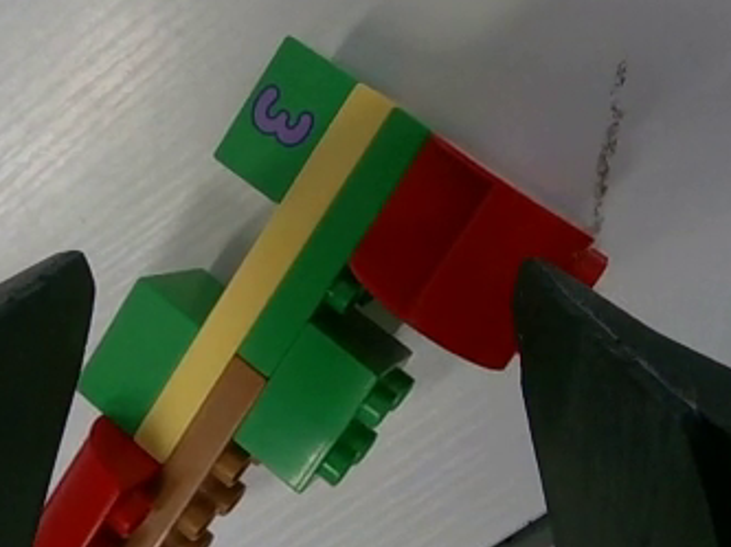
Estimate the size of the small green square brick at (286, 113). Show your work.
Real span ~ 3.1 cm
Endpoints: (244, 179), (322, 57)
Span in pixels = sqrt((322 - 244)**2 + (179 - 57)**2) = 145 px
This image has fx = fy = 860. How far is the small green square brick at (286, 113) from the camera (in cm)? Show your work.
Distance from the camera = focal length * real span / span in pixels = 860 * 3.1 / 145 = 18.4 cm
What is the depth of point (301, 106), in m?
0.184
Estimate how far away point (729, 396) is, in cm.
8.7
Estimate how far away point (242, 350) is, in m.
0.186
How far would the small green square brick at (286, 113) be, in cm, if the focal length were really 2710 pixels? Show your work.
Distance from the camera = focal length * real span / span in pixels = 2710 * 3.1 / 145 = 57.9 cm
